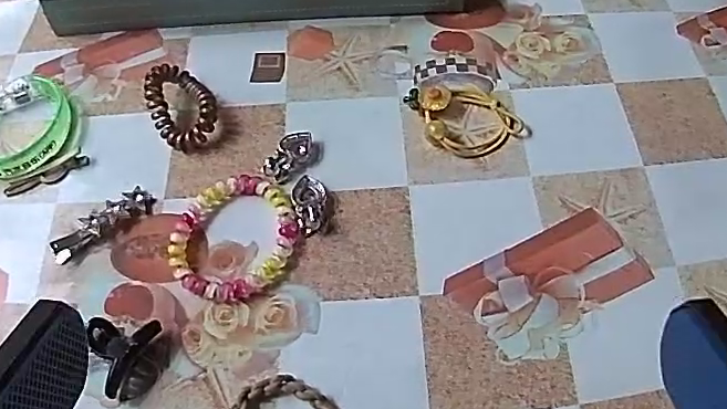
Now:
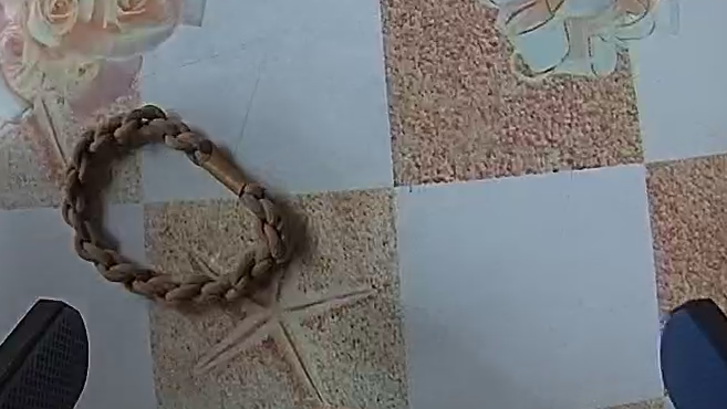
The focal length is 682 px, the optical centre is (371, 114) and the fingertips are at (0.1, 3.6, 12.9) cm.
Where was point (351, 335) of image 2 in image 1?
out of view
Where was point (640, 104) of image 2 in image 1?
[574, 372]
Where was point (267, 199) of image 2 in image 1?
out of view
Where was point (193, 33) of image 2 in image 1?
[311, 338]
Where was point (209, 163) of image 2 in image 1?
[322, 407]
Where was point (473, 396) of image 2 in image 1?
out of view
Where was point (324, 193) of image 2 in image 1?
out of view
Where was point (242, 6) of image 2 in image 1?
[342, 324]
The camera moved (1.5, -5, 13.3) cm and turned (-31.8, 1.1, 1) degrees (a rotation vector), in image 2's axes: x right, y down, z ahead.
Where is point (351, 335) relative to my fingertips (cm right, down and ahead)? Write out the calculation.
Match in image 1: out of view, so can't triangulate
Depth ≈ 16.5 cm
Right of the camera ≈ -0.5 cm
Down from the camera ≈ 5.6 cm
From the fingertips = (right, down, depth) - fingertips = (-0.5, 5.6, 16.5) - (0.1, 3.6, 12.9) = (-0.6, 2.0, 3.6) cm
Is that point where the fingertips would close? no
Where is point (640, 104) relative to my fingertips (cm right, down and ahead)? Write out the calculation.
Match in image 1: (574, 372)
Lens distortion: too large to triangulate
Depth ≈ 17.3 cm
Right of the camera ≈ 7.2 cm
Down from the camera ≈ -0.3 cm
From the fingertips = (right, down, depth) - fingertips = (7.2, -0.3, 17.3) - (0.1, 3.6, 12.9) = (7.1, -3.9, 4.4) cm
Is that point where the fingertips would close? no
